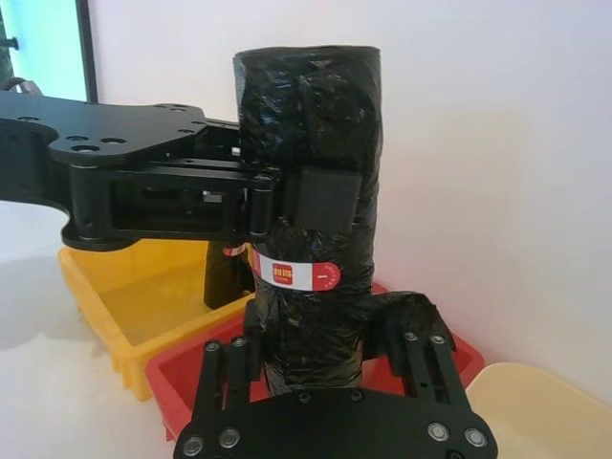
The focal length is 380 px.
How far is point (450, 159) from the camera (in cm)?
33.9
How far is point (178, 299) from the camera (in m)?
0.44
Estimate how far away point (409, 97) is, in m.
0.35
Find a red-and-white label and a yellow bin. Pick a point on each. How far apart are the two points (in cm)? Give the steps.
Red-and-white label: pixel (296, 276), depth ≈ 13.8 cm
Yellow bin: pixel (139, 294), depth ≈ 43.5 cm
Gap in the image plane ≈ 20.0 cm
Depth gap = 43.5 − 13.8 = 29.7 cm
Straight-line distance = √(gap in the image plane² + depth gap²) = √(20.0² + 29.7²) = 35.8 cm
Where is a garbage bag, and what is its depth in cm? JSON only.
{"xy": [309, 100], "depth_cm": 9.9}
